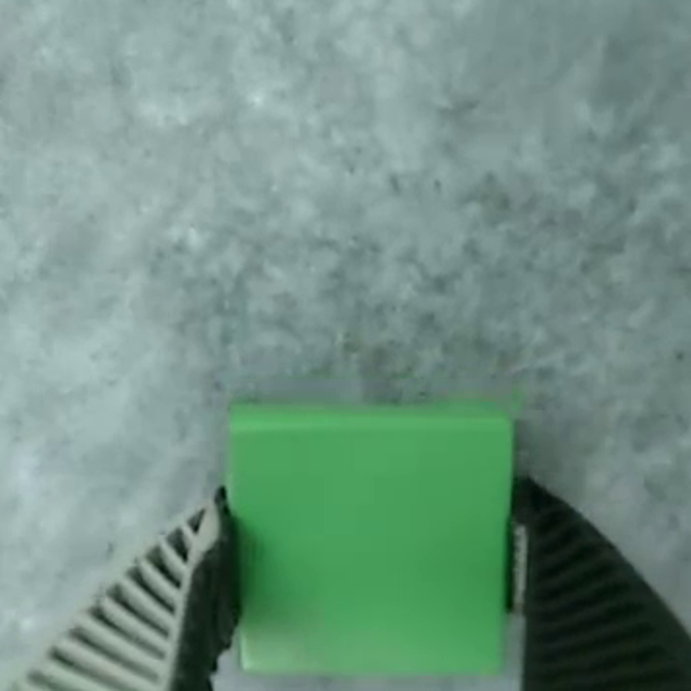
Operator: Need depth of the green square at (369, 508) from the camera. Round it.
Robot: The camera is 11 centimeters from the green square at (369, 508).
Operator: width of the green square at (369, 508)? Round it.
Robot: 4 centimeters or so.
